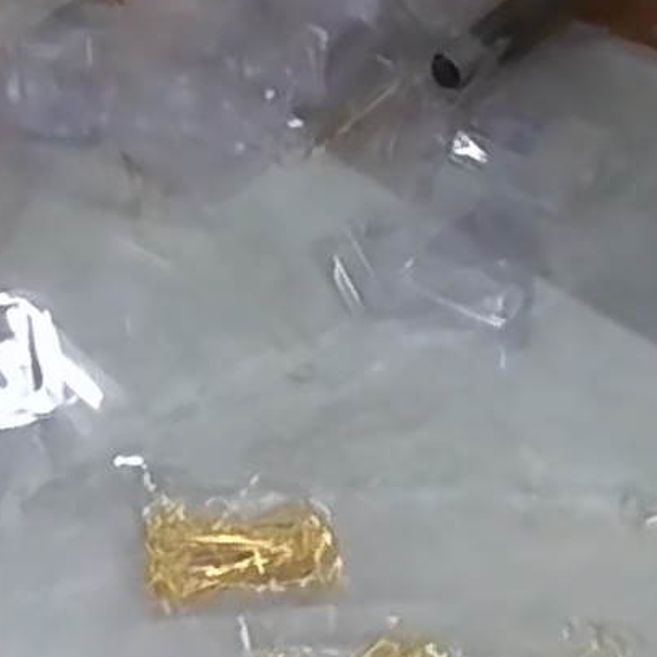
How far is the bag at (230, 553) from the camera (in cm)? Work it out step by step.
Opposite edges: (142, 553), (340, 555)
Real size: about 7.6 cm
Apparent size = sqrt((340 - 142)^2 + (555 - 553)^2) = 198 px
Focal length: about 1070 px
Distance = focal length * real size / apparent size = 1070 * 7.6 / 198 = 41.1 cm
